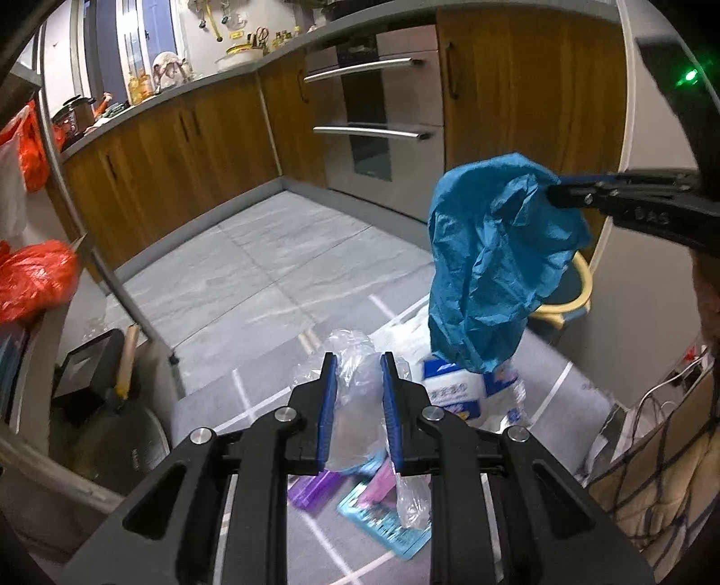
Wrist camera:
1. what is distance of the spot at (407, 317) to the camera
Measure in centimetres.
40.8cm
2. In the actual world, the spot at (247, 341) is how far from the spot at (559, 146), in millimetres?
890mm
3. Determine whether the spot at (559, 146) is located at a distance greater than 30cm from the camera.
Yes
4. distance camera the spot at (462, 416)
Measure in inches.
9.6in
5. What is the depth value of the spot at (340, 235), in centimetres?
105.2cm
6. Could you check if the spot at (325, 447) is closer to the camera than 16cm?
Yes
